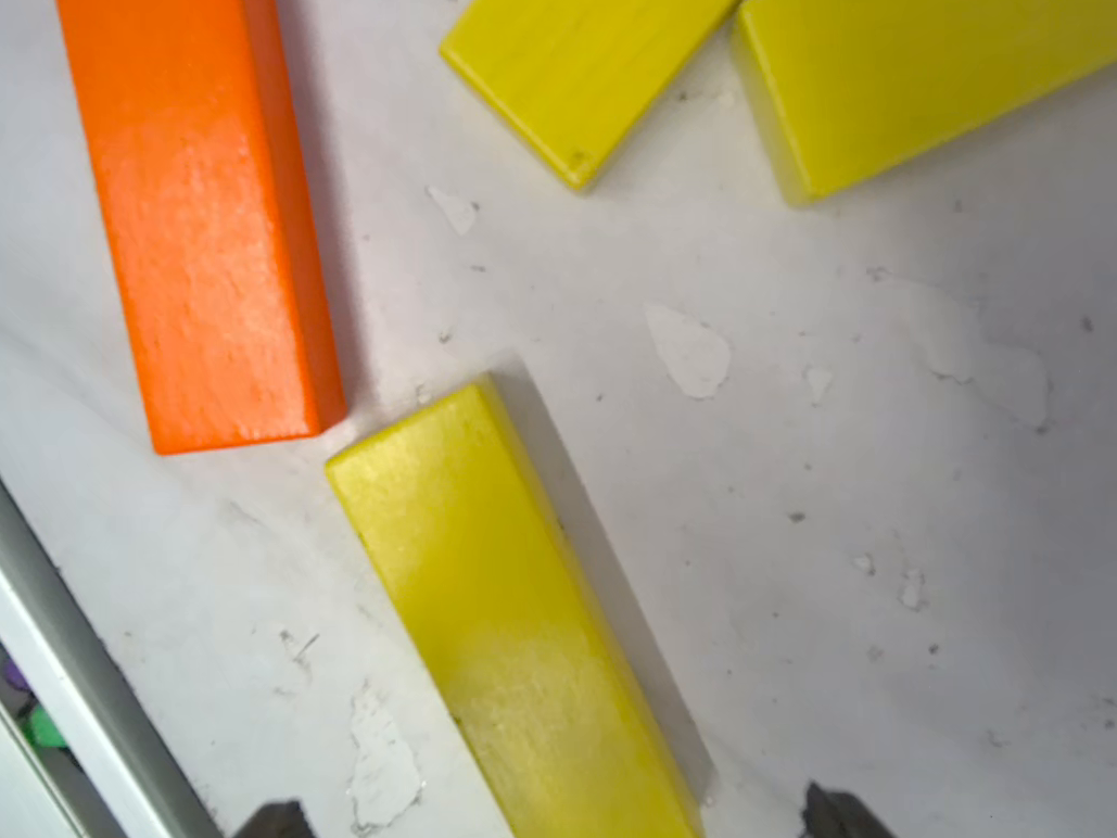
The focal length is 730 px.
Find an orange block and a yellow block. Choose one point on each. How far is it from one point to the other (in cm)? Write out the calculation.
Orange block: at (186, 124), depth ≈ 11.4 cm
Yellow block: at (512, 644), depth ≈ 12.4 cm
Difference across the image ≈ 9.3 cm
Depth difference = 12.4 − 11.4 = 1.0 cm
Straight-line distance = √(difference across the image² + depth difference²) = √(9.3² + 1.0²) = 9.4 cm
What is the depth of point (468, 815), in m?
0.15
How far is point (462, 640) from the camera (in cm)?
12.5
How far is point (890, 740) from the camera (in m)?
0.14
